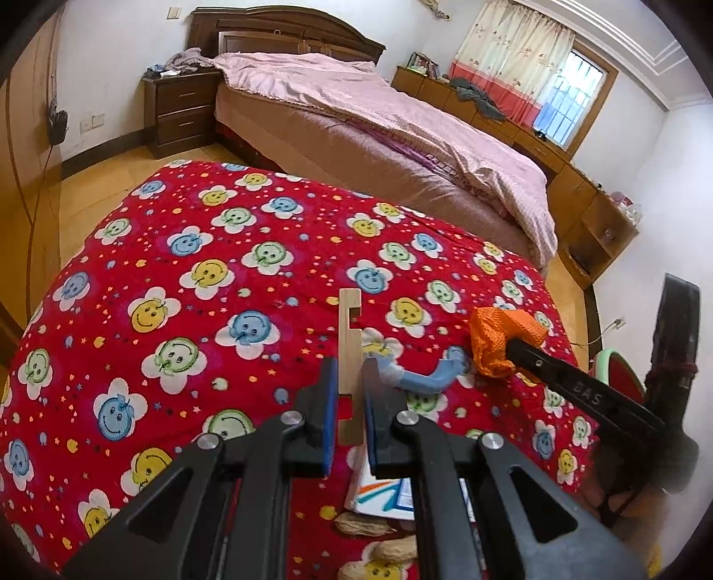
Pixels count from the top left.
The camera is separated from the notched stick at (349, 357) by 12.0 cm.
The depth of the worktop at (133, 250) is 17.5 cm.
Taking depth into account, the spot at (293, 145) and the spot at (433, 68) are 297.5 cm apart.
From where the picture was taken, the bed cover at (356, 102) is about 97.7 cm away.
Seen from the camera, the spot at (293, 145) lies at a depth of 104.7 cm.
